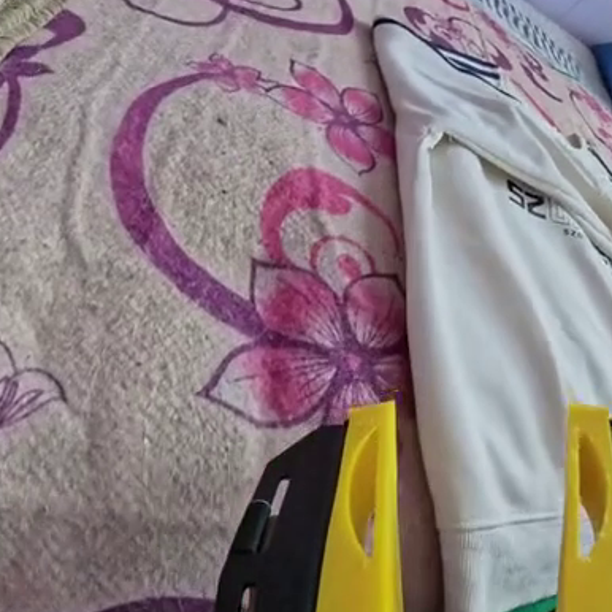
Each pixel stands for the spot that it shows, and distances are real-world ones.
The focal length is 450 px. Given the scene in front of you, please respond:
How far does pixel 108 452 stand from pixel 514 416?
0.223m

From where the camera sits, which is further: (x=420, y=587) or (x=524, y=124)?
(x=524, y=124)

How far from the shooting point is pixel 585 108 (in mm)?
847

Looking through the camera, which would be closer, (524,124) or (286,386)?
(286,386)

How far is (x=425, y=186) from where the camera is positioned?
12.30 inches

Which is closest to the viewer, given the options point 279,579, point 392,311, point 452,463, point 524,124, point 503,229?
point 279,579

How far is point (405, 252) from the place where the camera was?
0.291m

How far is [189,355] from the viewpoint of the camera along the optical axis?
19.4 centimetres

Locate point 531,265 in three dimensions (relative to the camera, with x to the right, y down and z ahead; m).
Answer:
(0.182, -0.039, 0.338)

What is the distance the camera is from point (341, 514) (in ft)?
0.274

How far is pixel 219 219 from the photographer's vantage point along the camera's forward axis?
0.790 ft

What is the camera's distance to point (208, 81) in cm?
29.4

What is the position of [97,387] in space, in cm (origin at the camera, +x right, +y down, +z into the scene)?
(-8.3, 2.7, 17.1)

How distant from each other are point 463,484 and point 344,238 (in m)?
0.154

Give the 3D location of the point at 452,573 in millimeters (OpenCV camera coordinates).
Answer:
(64, 129, 182)

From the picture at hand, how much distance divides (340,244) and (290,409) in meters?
0.104

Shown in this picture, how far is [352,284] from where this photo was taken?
0.249m

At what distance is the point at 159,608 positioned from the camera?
0.146m

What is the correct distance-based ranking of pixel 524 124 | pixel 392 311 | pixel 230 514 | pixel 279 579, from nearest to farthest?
pixel 279 579, pixel 230 514, pixel 392 311, pixel 524 124

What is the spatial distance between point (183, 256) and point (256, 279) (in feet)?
0.125

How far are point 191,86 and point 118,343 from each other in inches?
7.14
